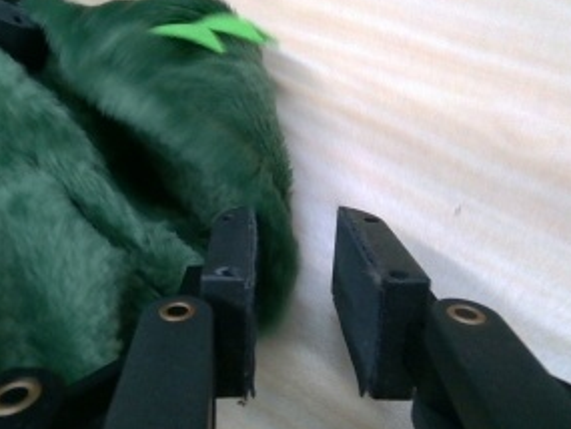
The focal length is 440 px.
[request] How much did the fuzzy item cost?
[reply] Can't tell from the photo.
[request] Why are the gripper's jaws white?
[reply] The gripper's jaws are actually black, not white.
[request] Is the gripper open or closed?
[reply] The gripper is open, with a gap between its two jaws.
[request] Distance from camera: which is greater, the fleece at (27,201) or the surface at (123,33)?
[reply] the surface at (123,33)
